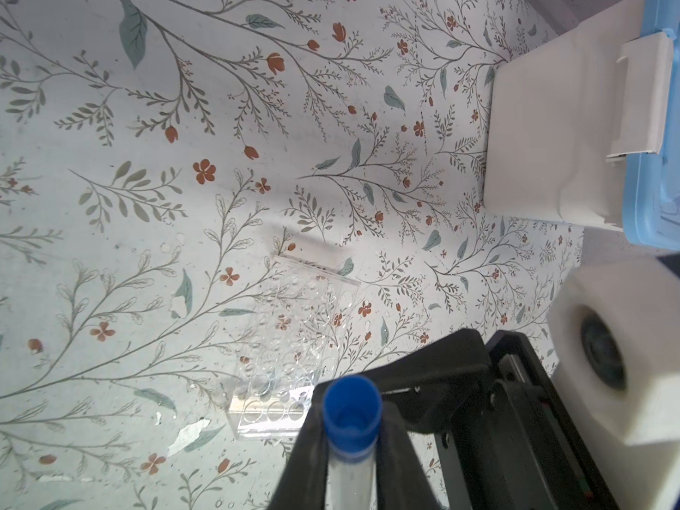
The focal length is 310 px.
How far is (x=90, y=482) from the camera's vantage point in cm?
22.6

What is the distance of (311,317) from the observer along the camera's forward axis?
0.301 m

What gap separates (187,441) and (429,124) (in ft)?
1.233

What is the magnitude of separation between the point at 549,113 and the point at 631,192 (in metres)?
0.126

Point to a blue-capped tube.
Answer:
(350, 475)

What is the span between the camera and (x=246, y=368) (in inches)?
10.82

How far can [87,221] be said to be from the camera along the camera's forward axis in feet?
0.689

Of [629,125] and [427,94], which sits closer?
[629,125]

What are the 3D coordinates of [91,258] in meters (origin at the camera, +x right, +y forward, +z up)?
(-0.163, 0.213, -0.002)

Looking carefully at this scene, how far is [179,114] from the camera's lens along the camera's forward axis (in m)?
0.229

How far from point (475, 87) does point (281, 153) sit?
28.8cm

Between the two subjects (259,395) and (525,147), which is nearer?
(259,395)

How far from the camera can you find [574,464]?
107mm

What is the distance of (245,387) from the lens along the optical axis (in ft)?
0.904

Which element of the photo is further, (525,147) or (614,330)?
(525,147)

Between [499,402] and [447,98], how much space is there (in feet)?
1.133

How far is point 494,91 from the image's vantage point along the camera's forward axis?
1.324 ft

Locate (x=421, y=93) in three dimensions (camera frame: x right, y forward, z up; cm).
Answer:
(9.4, 34.6, 17.4)
